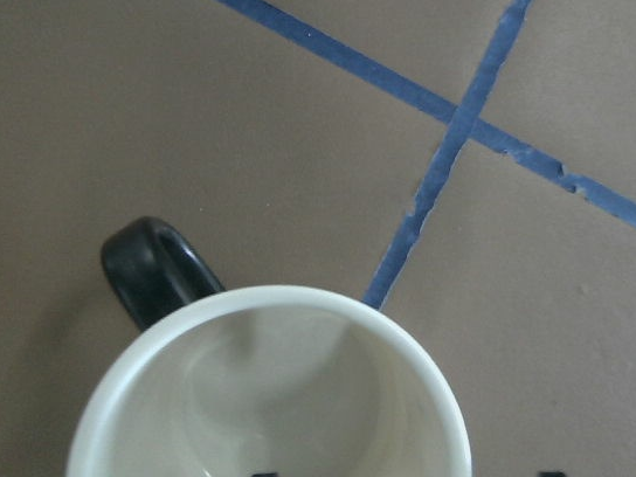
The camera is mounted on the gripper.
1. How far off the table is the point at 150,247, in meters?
0.072 m.
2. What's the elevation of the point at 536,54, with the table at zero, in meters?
0.000 m.
